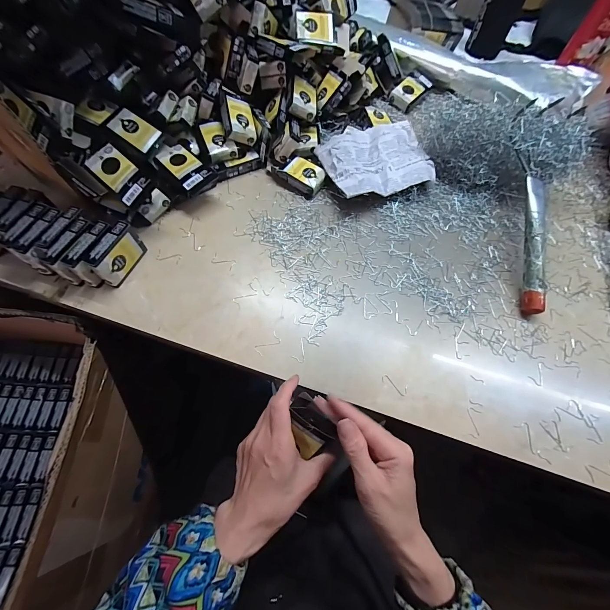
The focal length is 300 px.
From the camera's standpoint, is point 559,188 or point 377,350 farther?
point 559,188

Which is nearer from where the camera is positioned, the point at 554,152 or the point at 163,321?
the point at 163,321

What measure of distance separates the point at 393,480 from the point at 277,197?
0.435 m

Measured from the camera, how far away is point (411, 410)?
369 millimetres

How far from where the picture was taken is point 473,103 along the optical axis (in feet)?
1.549

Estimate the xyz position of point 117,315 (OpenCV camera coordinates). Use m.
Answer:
(-0.248, 0.014, 0.397)

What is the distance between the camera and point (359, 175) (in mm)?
484

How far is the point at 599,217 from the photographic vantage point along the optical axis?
0.523m

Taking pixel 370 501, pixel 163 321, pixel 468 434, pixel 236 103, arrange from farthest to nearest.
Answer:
pixel 236 103, pixel 163 321, pixel 468 434, pixel 370 501

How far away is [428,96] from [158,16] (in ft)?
1.685

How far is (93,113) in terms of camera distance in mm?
455

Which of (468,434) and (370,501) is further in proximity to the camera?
(468,434)

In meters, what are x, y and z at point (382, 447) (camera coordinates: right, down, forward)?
(0.069, 0.128, 0.269)

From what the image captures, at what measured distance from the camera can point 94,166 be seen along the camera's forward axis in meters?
0.417

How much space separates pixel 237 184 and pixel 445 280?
37.5 cm

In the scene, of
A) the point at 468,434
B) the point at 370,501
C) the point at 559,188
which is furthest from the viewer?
the point at 559,188

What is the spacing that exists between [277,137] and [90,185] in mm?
297

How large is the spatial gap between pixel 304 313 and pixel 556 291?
38.5 centimetres

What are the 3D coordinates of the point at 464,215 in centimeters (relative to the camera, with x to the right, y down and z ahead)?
(27.1, -15.2, 51.0)

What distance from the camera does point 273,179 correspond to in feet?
1.707

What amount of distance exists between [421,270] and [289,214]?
0.745 feet

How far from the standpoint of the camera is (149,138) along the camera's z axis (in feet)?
1.542

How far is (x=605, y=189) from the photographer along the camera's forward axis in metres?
0.554
